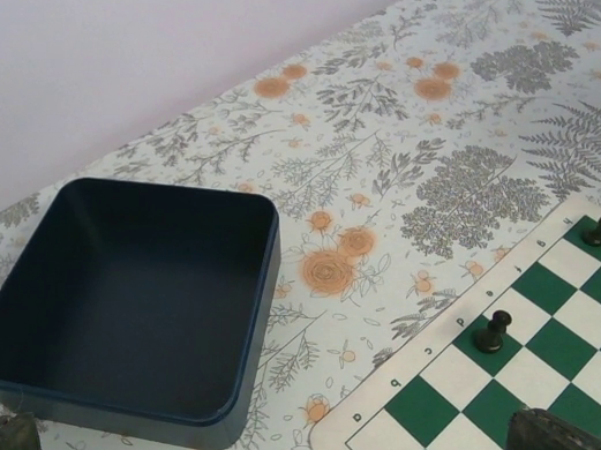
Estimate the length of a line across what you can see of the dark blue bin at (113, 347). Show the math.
Physical size ≈ 19.2 cm
Edges: (97, 428), (147, 184)
Size in the image = √((147 - 97)² + (428 - 184)²) = 249 px
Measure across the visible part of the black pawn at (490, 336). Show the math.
Physical size ≈ 3.2 cm
Edges: (478, 349), (510, 317)
Size in the image = √((510 - 478)² + (349 - 317)²) = 45 px
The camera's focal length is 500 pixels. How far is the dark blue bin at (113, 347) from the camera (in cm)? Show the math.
Depth = focal length · physical size / size in the image = 500 · 19.2 / 249 = 38.6 cm
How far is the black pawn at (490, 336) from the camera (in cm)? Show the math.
Depth = focal length · physical size / size in the image = 500 · 3.2 / 45 = 35.6 cm
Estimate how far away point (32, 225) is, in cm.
46.8
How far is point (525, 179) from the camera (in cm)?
46.5
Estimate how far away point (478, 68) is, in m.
0.574
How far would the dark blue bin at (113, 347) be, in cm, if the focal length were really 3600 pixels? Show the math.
Depth = focal length · physical size / size in the image = 3600 · 19.2 / 249 = 277.6 cm
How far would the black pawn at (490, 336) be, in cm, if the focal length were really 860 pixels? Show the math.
Depth = focal length · physical size / size in the image = 860 · 3.2 / 45 = 61.2 cm
